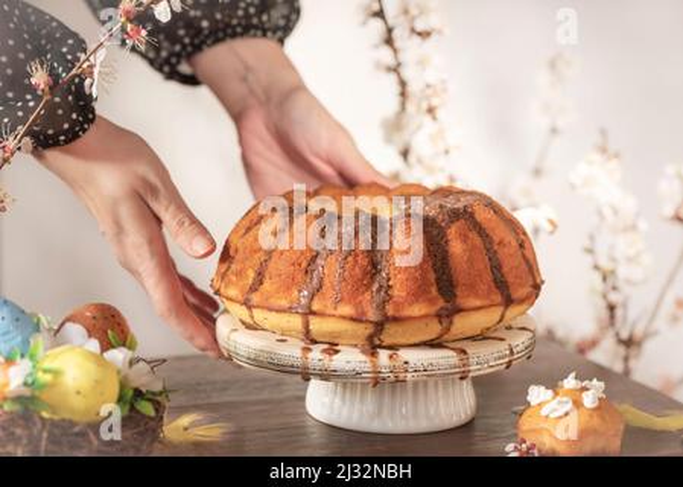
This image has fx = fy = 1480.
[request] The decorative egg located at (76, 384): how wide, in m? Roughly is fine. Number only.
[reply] 0.05
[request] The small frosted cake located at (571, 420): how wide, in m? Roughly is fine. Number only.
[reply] 0.07
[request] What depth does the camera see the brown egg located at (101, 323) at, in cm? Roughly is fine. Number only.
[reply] 111
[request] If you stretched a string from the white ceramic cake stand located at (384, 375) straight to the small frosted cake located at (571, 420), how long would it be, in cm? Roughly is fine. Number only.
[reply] 13
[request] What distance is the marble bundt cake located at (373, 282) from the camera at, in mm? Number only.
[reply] 1054
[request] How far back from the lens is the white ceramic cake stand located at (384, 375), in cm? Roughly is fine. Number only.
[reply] 104
